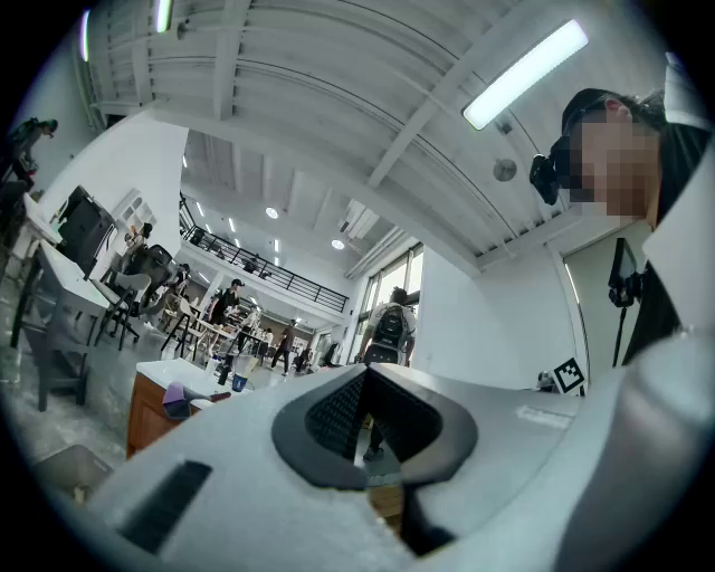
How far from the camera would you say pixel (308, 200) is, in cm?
It's roughly 622.6 cm from the lens.
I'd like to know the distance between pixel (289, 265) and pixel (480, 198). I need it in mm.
About 7154 mm.
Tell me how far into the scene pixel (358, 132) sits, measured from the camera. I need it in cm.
Pixel (358, 132) sits about 127.0 cm away.
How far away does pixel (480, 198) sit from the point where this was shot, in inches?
58.6 in.
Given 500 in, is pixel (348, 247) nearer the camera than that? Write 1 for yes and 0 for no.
1
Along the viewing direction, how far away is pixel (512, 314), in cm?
It's about 156.9 cm away.
